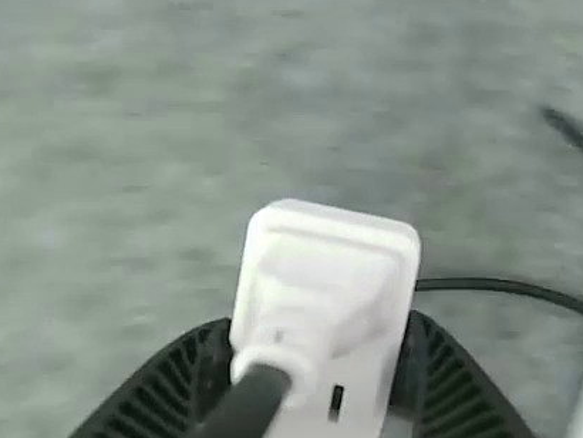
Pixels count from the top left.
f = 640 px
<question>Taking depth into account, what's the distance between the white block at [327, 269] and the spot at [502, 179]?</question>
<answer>11.2 cm</answer>
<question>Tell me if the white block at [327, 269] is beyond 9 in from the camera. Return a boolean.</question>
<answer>false</answer>
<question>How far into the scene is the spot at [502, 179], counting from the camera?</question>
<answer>20.7 cm</answer>
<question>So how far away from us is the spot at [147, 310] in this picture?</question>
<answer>20.2 cm</answer>
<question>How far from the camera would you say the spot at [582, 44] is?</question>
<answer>21.2 cm</answer>
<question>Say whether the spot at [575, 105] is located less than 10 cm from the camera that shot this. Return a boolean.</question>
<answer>false</answer>
